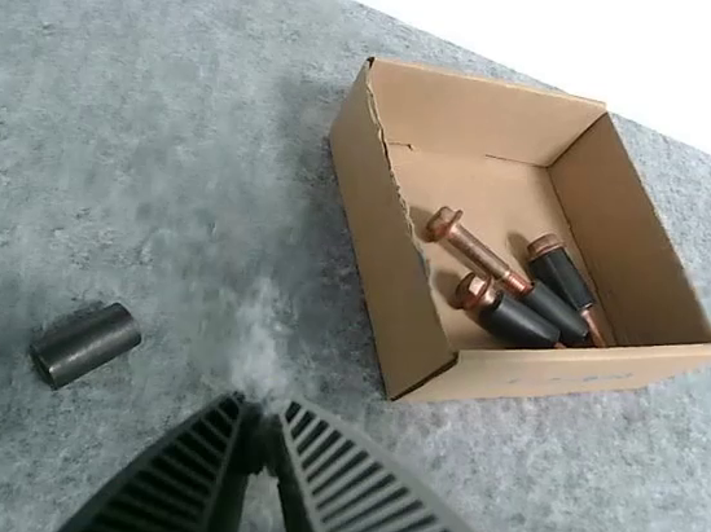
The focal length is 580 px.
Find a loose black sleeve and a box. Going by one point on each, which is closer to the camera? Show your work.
Loose black sleeve: at (83, 342), depth: about 20.5 cm
Box: at (383, 259), depth: about 25.1 cm
Depths: 20.5 < 25.1
Answer: loose black sleeve
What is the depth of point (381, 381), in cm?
25.3
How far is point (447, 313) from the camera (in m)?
0.28
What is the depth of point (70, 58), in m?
0.28
